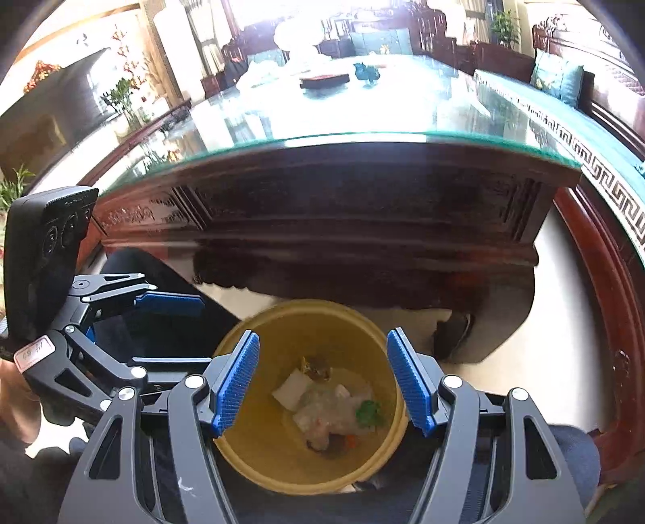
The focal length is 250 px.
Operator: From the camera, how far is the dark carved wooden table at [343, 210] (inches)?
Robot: 10.5 in
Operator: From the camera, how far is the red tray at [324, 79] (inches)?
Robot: 11.9 in
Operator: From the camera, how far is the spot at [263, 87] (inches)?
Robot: 20.9 in
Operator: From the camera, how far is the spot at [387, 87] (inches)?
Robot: 11.0 in
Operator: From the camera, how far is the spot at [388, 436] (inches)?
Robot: 9.3 in
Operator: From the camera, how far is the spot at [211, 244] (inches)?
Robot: 14.6 in
